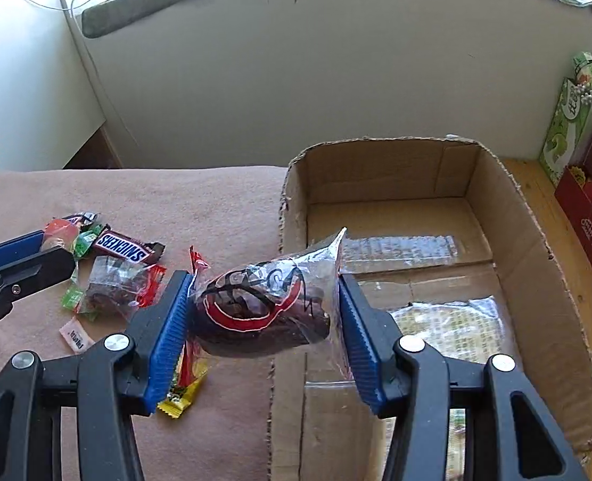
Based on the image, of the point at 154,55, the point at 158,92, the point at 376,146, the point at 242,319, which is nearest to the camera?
the point at 242,319

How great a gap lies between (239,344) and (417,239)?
0.20 metres

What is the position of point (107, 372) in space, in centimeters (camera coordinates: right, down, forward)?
(-4.1, 3.1, 6.1)

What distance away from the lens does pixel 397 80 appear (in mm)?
594

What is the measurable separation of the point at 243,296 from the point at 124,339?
0.122 ft

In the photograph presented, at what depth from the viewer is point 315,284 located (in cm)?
10.1

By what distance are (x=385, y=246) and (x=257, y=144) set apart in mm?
576

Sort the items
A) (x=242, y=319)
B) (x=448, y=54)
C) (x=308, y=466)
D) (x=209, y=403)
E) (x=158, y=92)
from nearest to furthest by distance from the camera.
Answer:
(x=242, y=319), (x=308, y=466), (x=209, y=403), (x=448, y=54), (x=158, y=92)

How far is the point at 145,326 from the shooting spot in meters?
0.08

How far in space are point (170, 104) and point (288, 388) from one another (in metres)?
0.72

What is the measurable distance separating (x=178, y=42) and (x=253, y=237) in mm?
542

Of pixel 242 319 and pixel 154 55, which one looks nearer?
pixel 242 319

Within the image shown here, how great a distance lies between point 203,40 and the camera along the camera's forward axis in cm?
56.2

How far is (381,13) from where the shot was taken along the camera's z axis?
49.0 centimetres

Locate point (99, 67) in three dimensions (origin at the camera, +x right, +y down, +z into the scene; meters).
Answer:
(-0.481, -0.415, 0.618)

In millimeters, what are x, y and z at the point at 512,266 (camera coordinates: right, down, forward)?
(163, 25, 207)

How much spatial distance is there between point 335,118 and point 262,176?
424mm

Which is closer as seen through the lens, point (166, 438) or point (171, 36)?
point (166, 438)

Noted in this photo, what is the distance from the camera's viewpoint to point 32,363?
5.6 cm

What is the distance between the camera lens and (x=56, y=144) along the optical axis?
600 millimetres

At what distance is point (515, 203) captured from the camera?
0.666 feet

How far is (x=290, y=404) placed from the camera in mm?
158

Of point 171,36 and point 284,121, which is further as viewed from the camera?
point 284,121
